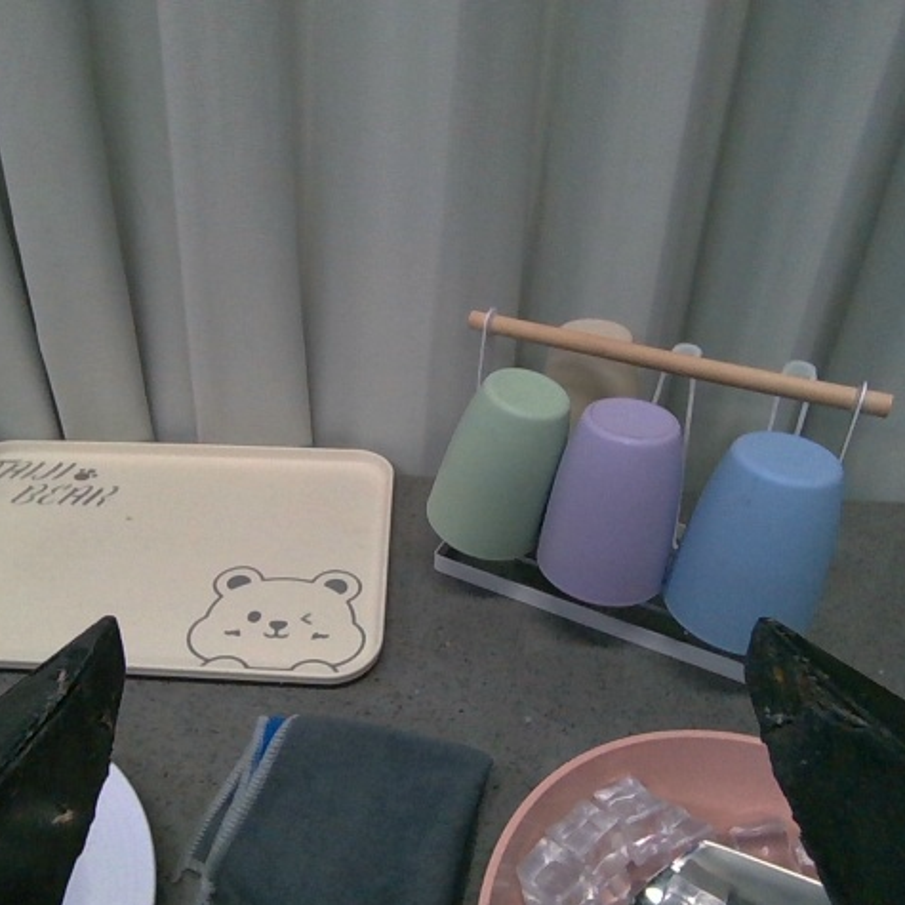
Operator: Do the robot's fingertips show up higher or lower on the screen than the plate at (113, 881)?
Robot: Higher.
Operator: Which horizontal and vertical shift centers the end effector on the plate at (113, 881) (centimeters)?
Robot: Left 12.0cm / down 26.8cm.
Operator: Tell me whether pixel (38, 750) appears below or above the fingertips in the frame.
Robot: Below.
